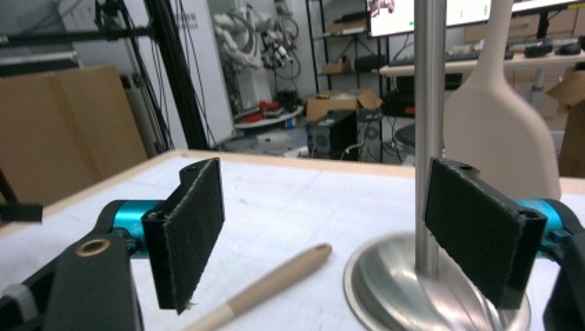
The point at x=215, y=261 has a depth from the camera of 0.34 m.
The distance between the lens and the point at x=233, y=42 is 2.76 m.
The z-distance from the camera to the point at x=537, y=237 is 0.06 m.
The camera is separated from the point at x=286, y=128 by 3.02 m.
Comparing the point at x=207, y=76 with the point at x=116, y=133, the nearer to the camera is the point at x=116, y=133.
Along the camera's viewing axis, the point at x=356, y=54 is 3.16 m out.
